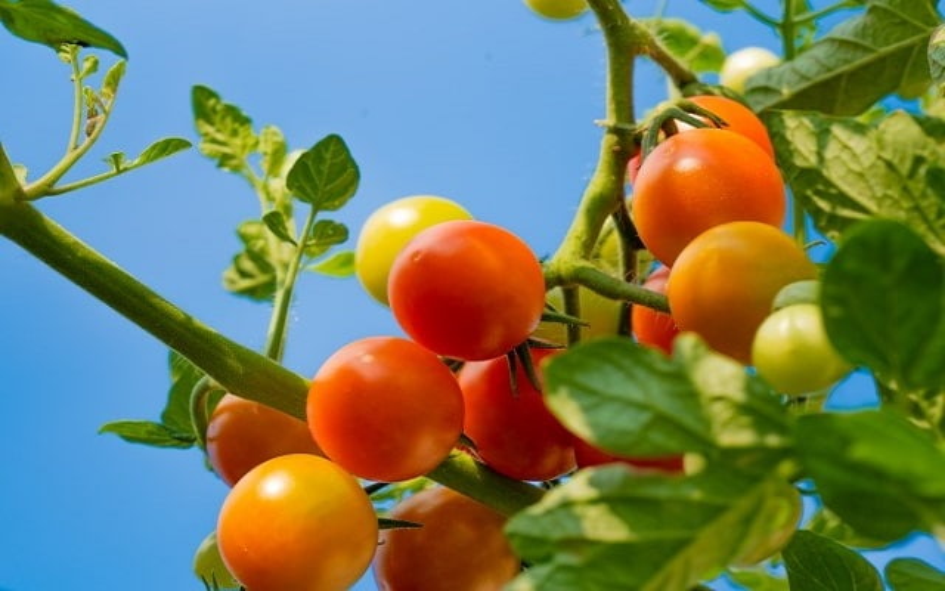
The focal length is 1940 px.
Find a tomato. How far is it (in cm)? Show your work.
Pixel: (386, 408)
Endpoints: (309, 390), (461, 427)
Span in the image = sqrt((461 - 309)**2 + (427 - 390)**2) = 156 px
True span ~ 3.0 cm
Depth = focal length * true span / span in the image = 1940 * 3.0 / 156 = 37.3 cm
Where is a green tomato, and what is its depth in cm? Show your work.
Pixel: (397, 235)
Endpoints: (358, 274), (442, 197)
Span in the image = sqrt((442 - 358)**2 + (274 - 197)**2) = 114 px
True span ~ 2.7 cm
Depth = focal length * true span / span in the image = 1940 * 2.7 / 114 = 45.9 cm
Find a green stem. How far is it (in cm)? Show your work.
Pixel: (287, 296)
Endpoints: (270, 358), (313, 207)
Span in the image = sqrt((313 - 270)**2 + (358 - 207)**2) = 157 px
True span ~ 3.6 cm
Depth = focal length * true span / span in the image = 1940 * 3.6 / 157 = 44.5 cm
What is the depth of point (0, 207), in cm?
36.4
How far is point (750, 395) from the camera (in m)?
0.270
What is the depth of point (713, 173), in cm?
37.8
